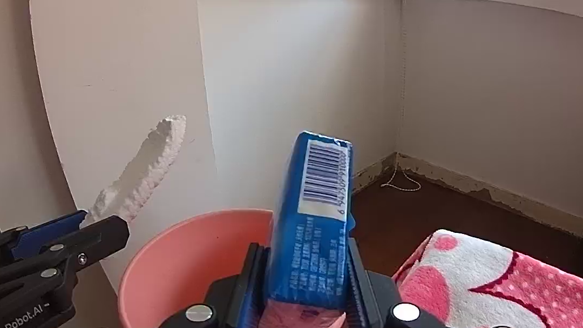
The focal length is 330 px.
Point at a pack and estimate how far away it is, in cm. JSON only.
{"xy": [318, 225], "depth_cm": 11.0}
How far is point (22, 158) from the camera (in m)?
0.435
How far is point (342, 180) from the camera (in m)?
0.124
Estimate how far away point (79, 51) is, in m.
0.381
